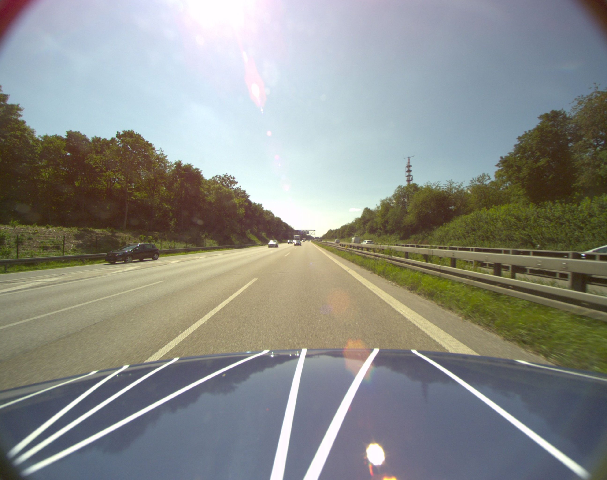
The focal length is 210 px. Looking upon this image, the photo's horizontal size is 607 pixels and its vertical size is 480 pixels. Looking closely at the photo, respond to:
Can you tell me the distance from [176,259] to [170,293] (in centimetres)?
1593

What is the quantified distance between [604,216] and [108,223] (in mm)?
63294

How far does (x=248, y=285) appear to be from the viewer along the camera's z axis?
7.90 m

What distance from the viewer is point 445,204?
4929cm

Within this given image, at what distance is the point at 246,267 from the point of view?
13.3 m

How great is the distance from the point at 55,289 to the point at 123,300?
4736mm

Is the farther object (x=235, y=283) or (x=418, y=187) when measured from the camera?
(x=418, y=187)

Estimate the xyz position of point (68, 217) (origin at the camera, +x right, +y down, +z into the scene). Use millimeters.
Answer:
(-38650, -4019, 34864)

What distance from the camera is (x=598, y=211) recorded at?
800 inches

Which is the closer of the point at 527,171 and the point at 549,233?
the point at 549,233

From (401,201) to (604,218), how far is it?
148 feet

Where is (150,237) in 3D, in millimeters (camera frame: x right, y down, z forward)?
(-21342, -680, 29436)

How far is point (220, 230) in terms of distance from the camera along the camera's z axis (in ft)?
188

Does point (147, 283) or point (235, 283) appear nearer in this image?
point (235, 283)

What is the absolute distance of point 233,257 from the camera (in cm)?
2093

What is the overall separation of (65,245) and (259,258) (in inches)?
730

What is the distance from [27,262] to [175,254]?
12491 mm

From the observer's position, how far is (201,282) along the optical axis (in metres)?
8.69

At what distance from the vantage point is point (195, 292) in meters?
7.02

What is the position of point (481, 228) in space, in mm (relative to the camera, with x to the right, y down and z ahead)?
(26436, -2124, 31899)

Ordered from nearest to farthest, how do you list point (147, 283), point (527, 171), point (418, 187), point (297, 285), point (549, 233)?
point (297, 285)
point (147, 283)
point (549, 233)
point (527, 171)
point (418, 187)

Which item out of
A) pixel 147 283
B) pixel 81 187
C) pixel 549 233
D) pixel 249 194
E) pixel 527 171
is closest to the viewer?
pixel 147 283

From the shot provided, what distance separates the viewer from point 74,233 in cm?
2284
